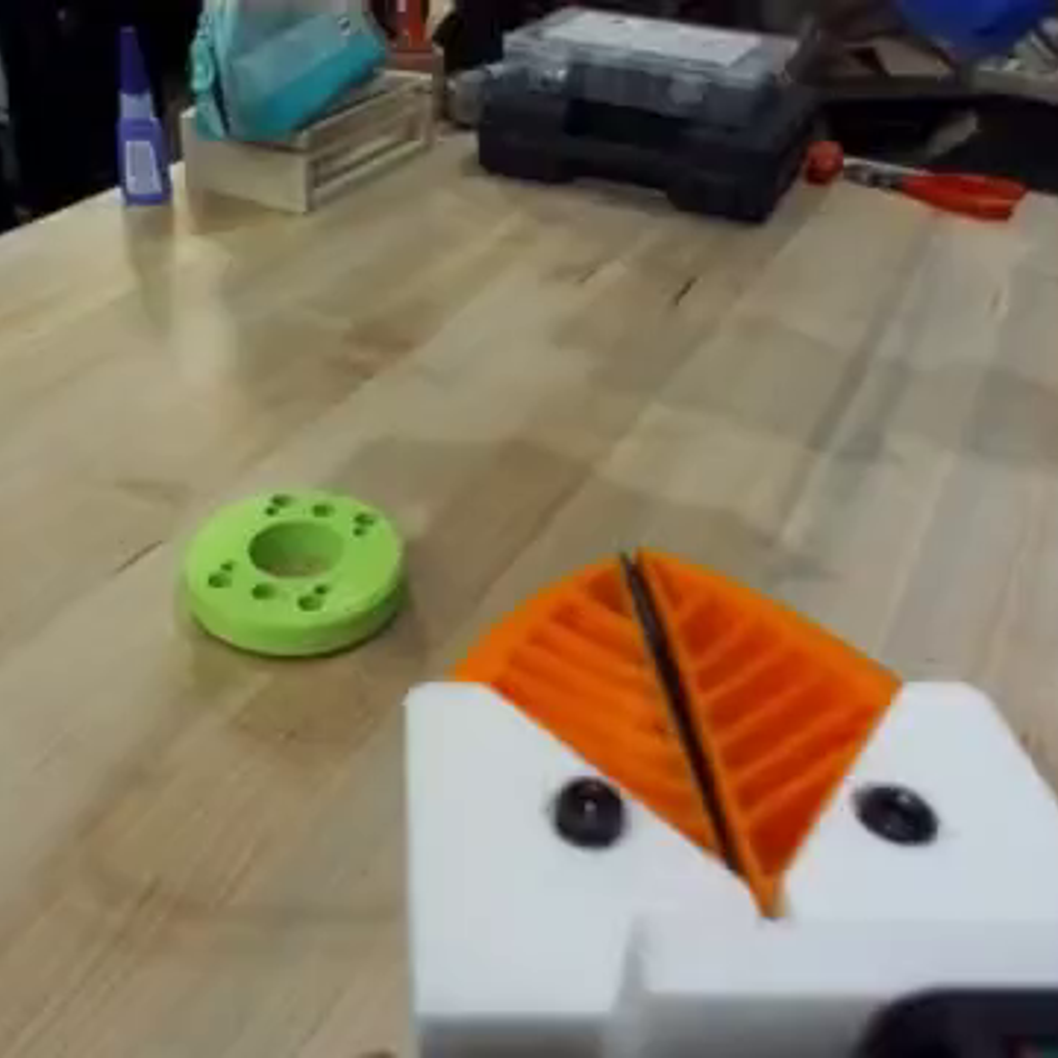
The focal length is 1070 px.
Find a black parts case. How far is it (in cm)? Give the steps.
Pixel: (662, 104)
Opposite edges: (487, 75), (805, 136)
Span in the image = √((805 − 487)² + (136 − 75)²) = 324 px
Physical span ≈ 24.3 cm
Depth = focal length × physical span ÷ span in the image = 1070 × 24.3 ÷ 324 = 80.2 cm
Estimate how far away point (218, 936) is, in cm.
31.5
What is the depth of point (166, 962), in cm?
30.8
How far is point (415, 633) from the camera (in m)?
0.42
